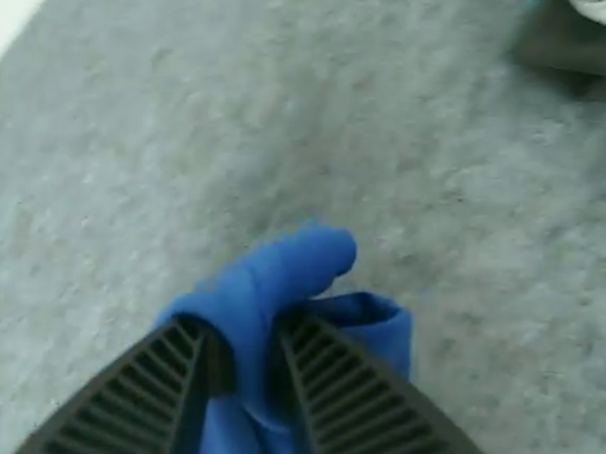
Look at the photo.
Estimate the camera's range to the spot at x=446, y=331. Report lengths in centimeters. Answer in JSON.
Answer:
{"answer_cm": 28.8}
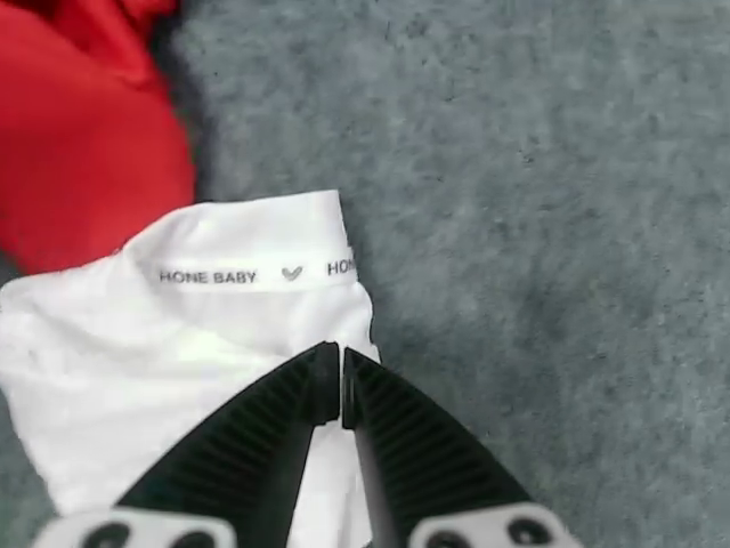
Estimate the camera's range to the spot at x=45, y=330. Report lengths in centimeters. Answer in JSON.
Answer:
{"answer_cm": 13.7}
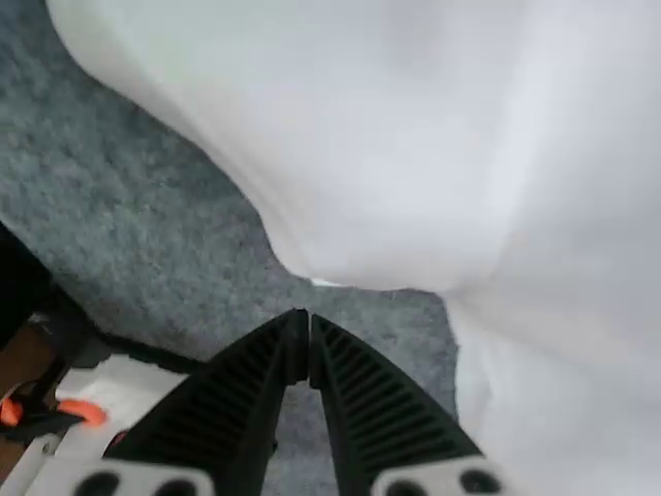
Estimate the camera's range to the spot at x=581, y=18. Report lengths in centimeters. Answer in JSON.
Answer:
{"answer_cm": 9.0}
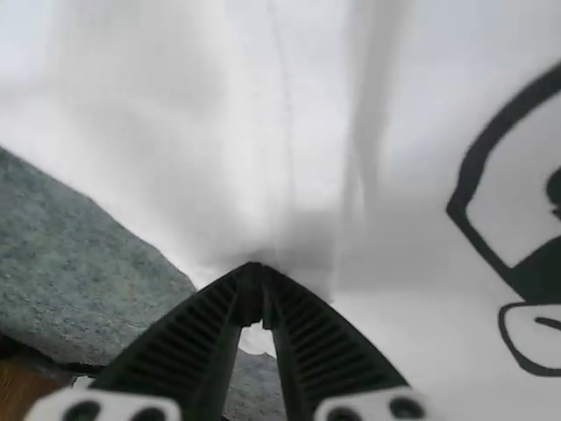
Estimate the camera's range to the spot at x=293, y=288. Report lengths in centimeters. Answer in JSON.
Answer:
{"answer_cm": 11.6}
